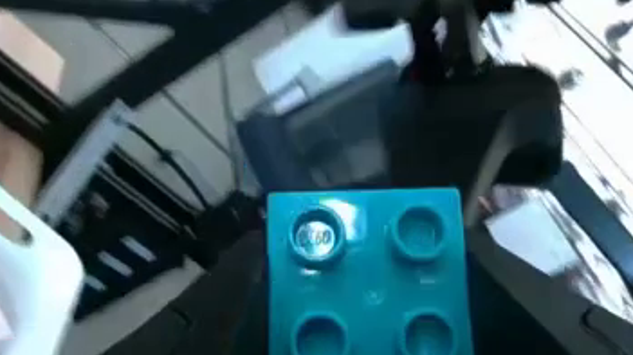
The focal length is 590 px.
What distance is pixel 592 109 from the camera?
419.0 cm

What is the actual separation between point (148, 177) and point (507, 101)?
617 millimetres

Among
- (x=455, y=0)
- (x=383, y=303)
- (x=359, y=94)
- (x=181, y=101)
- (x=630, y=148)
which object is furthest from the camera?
(x=630, y=148)

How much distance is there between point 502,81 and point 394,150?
0.045 m

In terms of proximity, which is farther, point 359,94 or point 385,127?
point 359,94

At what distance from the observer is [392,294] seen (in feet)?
0.291

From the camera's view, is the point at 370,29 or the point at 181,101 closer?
the point at 370,29

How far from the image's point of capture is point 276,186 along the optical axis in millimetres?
2336

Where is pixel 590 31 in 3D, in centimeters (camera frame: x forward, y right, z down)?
(434.6, 205.9, -109.8)

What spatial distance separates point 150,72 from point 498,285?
21.38 inches

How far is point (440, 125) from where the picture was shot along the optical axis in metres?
0.178

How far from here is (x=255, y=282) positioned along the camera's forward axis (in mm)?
83

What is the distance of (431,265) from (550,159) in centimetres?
14.0

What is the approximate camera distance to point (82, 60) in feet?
8.127

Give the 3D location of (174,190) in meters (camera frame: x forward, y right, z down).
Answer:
(0.771, -0.188, 0.016)

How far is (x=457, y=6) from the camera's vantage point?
17.9 cm

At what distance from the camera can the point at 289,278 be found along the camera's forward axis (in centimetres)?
9.0

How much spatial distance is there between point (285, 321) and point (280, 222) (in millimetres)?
15

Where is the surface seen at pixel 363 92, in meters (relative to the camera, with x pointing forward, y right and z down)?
(2.546, 0.204, -0.371)

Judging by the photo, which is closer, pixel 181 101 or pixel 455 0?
pixel 455 0

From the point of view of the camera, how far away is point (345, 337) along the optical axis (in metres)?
0.085

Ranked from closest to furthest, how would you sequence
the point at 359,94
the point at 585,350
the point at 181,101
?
the point at 585,350
the point at 359,94
the point at 181,101

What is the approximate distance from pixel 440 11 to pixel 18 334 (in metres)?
0.378
